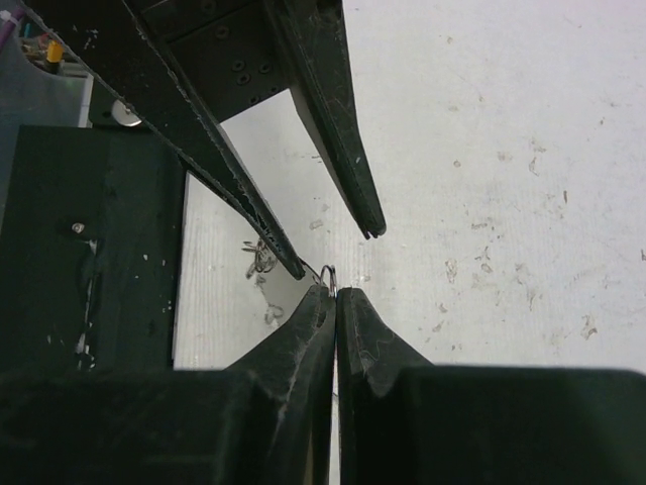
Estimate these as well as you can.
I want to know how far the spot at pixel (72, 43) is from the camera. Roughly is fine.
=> 11 centimeters
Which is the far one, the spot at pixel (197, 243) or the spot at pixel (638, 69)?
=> The spot at pixel (638, 69)
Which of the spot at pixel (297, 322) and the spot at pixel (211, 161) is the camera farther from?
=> The spot at pixel (211, 161)
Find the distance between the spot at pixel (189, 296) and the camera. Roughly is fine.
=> 35 centimeters
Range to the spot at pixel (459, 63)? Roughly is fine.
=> 43 centimeters
